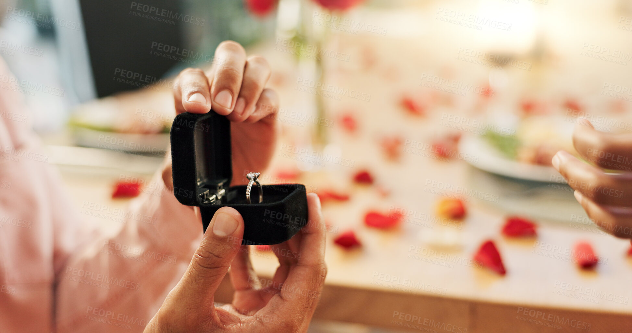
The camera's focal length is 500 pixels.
Camera-to-red rose petal at (x=381, y=220) range in inches? Answer: 21.6
Check which of the surface at (x=5, y=227) and the surface at (x=601, y=202) is farther from the camera. Answer: surface at (x=5, y=227)
Compared with the surface at (x=500, y=178), is the surface at (x=18, y=171) farther from the camera? (yes/no) Answer: No
